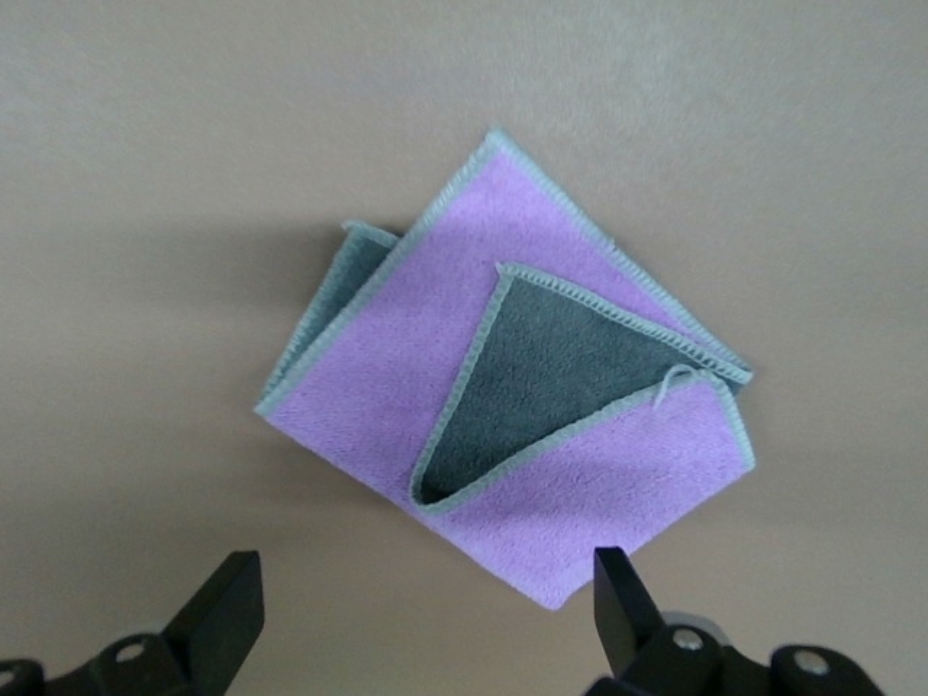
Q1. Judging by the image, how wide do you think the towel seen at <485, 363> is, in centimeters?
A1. 17.3 centimeters

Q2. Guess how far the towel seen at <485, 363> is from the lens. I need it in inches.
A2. 8.6 inches

